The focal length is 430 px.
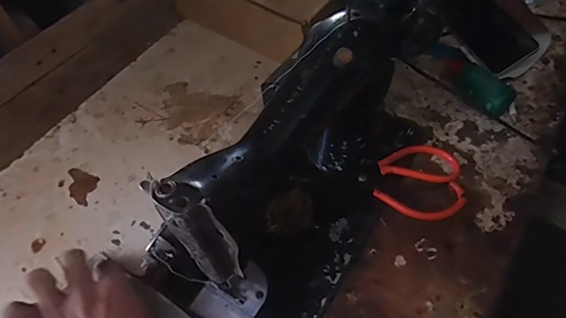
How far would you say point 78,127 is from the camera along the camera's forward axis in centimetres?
59.8

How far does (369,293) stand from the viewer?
0.44 m

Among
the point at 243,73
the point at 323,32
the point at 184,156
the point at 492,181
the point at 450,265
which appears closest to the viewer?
the point at 323,32

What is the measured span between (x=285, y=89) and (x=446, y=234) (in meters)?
0.25

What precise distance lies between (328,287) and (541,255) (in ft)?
3.07

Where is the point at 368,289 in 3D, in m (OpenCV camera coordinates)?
(0.091, 0.135, 0.439)

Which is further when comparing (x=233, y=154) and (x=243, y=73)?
(x=243, y=73)

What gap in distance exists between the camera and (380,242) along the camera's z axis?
1.529ft

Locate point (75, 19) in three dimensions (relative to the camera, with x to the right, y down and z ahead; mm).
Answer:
(-326, -225, 727)

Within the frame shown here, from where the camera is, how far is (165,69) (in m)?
0.64

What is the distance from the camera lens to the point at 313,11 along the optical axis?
0.54 metres

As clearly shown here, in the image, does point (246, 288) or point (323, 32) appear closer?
point (323, 32)

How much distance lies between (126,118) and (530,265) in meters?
1.08

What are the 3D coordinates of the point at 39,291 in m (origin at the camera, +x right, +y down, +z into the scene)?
(-0.200, 0.110, 0.393)

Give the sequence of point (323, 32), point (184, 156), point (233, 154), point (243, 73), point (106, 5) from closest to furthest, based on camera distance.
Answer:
point (233, 154)
point (323, 32)
point (184, 156)
point (243, 73)
point (106, 5)

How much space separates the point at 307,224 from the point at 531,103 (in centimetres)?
35.2

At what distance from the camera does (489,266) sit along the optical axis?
1.431 feet

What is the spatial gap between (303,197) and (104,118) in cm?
29.4

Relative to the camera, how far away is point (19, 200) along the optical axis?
547mm

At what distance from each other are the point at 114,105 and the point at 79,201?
14.5 centimetres

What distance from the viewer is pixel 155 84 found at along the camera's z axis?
0.63m

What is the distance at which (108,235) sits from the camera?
507mm

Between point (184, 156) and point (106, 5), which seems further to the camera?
point (106, 5)
